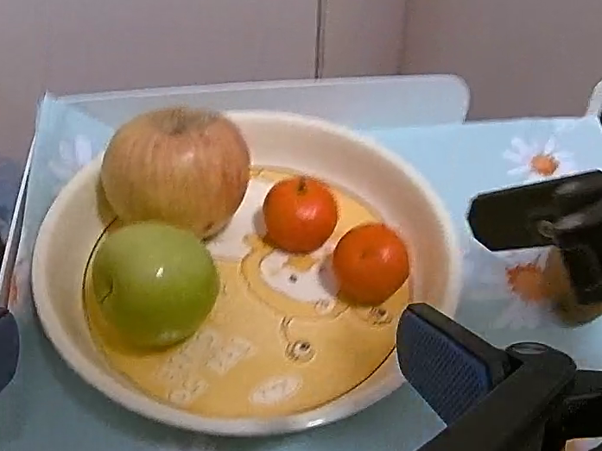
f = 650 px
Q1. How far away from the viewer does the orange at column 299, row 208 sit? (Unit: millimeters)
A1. 319 mm.

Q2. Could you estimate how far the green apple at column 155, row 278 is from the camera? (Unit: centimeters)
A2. 26.4 cm.

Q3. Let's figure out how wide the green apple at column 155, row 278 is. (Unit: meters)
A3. 0.053 m.

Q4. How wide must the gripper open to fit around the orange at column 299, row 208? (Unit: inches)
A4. 1.5 in.

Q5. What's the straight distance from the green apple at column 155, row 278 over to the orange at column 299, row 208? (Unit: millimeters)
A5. 91 mm.

